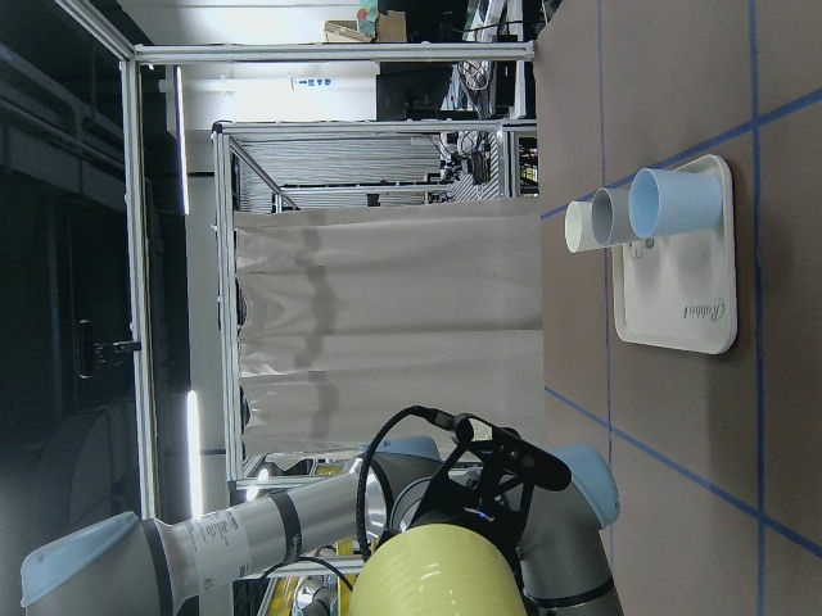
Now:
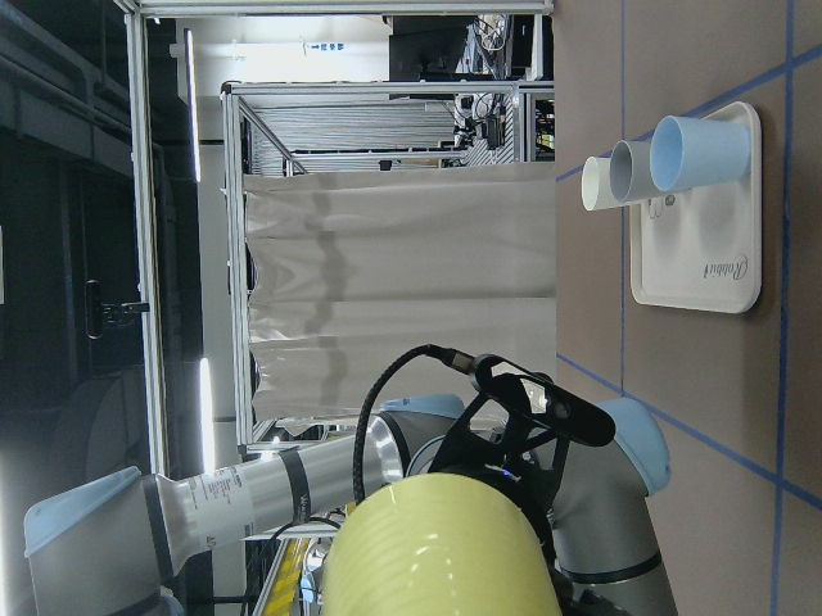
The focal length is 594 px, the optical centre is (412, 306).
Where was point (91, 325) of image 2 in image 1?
[83, 364]
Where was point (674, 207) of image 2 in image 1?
[654, 249]
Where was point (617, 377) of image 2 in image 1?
[604, 411]
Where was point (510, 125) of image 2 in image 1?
[495, 161]
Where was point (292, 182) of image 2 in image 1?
[282, 219]
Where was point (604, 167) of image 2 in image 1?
[586, 211]
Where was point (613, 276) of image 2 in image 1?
[597, 313]
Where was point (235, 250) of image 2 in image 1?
[226, 286]
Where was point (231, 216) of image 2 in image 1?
[222, 252]
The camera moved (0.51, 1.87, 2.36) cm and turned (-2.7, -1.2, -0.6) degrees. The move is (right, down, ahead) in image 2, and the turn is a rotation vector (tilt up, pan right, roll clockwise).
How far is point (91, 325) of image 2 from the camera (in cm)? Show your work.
Match in image 1: (83, 364)
Lens distortion: small
With the camera's turn undone = (83, 364) rotated by (2.7, 1.2, 0.6) degrees = (100, 332)
Shift in x = 100 − 91 = 9 px, too small to triangulate
Depth by eye ≈ 125.3 cm
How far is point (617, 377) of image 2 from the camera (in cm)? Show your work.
Match in image 1: (604, 411)
Lens distortion: small
With the camera's turn undone = (604, 411) rotated by (2.7, 1.2, 0.6) degrees = (615, 385)
Shift in y = 385 − 377 = 8 px, too small to triangulate
Depth by eye ≈ 99.9 cm
